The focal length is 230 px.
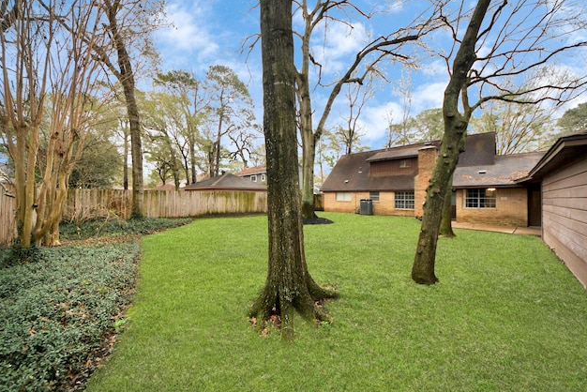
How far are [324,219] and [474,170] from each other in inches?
345

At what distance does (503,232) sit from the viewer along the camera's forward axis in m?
9.50

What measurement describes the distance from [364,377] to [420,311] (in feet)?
5.11

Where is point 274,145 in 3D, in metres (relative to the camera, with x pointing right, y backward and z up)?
(-0.23, -2.83, 0.61)

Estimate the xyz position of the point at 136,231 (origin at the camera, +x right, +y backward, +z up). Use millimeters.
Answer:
(-5919, -8822, -1323)

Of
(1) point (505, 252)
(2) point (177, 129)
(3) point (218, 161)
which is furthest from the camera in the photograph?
(3) point (218, 161)

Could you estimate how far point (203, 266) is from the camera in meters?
4.86

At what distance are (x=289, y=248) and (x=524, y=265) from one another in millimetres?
5758

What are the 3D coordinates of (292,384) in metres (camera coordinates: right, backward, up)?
(-0.01, -1.94, -1.56)

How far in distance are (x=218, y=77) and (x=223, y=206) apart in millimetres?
13418

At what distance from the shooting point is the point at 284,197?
2835 millimetres

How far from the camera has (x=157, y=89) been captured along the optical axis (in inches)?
718

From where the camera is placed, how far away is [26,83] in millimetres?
4692

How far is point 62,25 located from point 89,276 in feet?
16.9

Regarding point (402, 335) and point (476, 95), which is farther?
point (476, 95)

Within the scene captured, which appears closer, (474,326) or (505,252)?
(474,326)

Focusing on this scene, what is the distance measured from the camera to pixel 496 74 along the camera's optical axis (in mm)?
5788

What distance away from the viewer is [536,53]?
19.1 ft

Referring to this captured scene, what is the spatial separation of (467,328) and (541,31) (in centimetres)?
704

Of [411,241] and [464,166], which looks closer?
[411,241]

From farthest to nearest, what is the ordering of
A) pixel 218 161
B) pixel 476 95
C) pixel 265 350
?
pixel 218 161
pixel 476 95
pixel 265 350

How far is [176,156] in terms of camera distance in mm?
22789

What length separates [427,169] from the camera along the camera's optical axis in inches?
553
